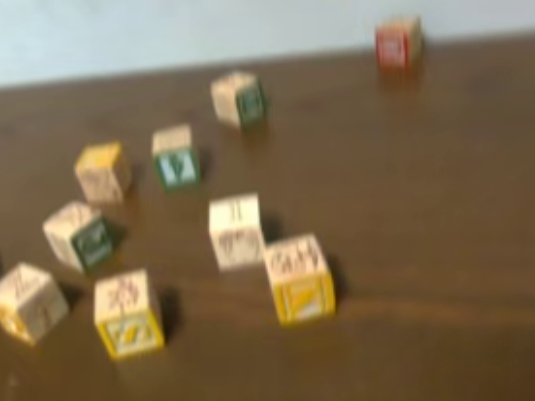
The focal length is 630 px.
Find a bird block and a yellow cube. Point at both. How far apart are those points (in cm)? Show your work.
Bird block: at (125, 299), depth: about 33.0 cm
Yellow cube: at (103, 169), depth: about 44.9 cm
Difference in the image plane: about 8.7 cm
Depth difference = 44.9 - 33.0 = 11.9 cm
Straight-line distance = sqrt(difference in the image plane^2 + depth difference^2) = sqrt(8.7^2 + 11.9^2) = 14.7 cm
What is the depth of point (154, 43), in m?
0.630
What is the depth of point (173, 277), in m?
0.384
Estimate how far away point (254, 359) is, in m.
0.317
